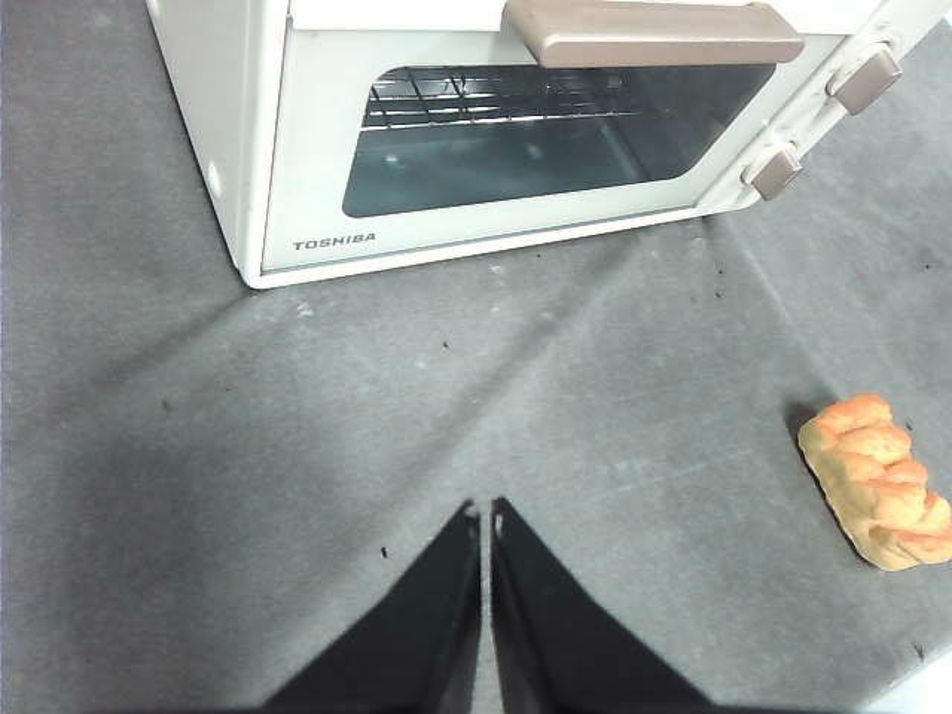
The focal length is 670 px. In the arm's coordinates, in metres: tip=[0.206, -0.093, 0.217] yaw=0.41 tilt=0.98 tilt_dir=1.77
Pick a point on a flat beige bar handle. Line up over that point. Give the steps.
Flat beige bar handle: at (653, 27)
Going straight down, the gripper lands at: (350, 671)
Error right in the picture: about 0.063 m
Error up in the picture: about 0.188 m
Picture right, in the arm's axes = (cos(yaw), sin(yaw)) = (cos(0.41), sin(0.41)) = (0.917, 0.399)
Picture up, in the arm's axes = (-sin(yaw), cos(yaw)) = (-0.399, 0.917)
Move = error right * picture right + error up * picture up = 0.063 * (0.917, 0.399) + 0.188 * (-0.399, 0.917) = (-0.017, 0.198) m
Target = tip + move = (0.206, -0.093) + (-0.017, 0.198) = (0.189, 0.105) m
Distance to move = sqrt((-0.017)^2 + 0.198^2) = 0.199 m
Already lined up (within 0.02 m)? 0.199 >= 0.02, so no
